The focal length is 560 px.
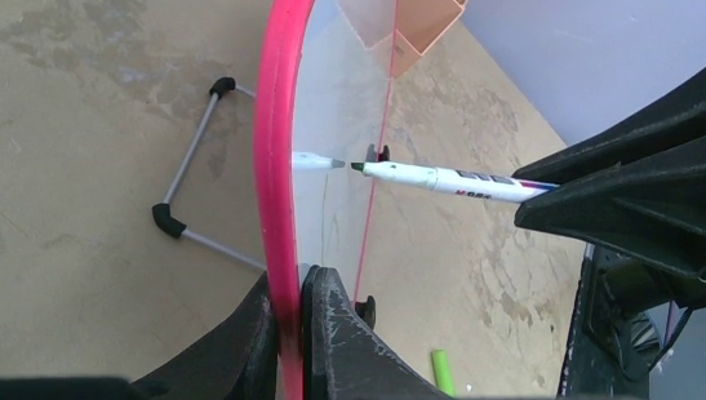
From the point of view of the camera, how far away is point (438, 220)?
554mm

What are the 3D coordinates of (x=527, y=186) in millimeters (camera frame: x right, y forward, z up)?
(71, 229, 6)

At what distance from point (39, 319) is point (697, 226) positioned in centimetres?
30.8

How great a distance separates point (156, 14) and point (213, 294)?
23.6 cm

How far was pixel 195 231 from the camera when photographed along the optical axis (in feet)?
1.20

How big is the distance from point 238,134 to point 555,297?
1.335 feet

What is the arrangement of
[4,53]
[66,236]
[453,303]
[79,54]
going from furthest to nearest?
1. [453,303]
2. [79,54]
3. [4,53]
4. [66,236]

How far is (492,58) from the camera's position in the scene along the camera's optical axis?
904 millimetres

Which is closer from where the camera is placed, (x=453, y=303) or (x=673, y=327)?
(x=453, y=303)

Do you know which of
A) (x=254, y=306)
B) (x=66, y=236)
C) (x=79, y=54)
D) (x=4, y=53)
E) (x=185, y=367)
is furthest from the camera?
(x=79, y=54)

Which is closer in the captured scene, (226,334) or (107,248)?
(226,334)

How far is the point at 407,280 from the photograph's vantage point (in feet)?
1.58

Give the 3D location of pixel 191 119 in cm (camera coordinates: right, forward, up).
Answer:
(-12.1, 40.9, 6.0)

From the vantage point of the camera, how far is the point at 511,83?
854mm

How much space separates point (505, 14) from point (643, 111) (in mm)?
696

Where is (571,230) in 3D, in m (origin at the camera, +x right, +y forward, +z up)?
(0.091, 0.235, -0.013)

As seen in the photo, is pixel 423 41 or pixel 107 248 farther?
pixel 423 41

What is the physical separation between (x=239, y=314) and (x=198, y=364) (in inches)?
0.94

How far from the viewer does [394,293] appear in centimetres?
46.2

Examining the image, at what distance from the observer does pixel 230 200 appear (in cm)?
39.8

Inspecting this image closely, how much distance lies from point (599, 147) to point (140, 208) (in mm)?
266

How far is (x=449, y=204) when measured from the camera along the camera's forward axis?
1.908 feet

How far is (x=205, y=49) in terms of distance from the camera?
0.45m
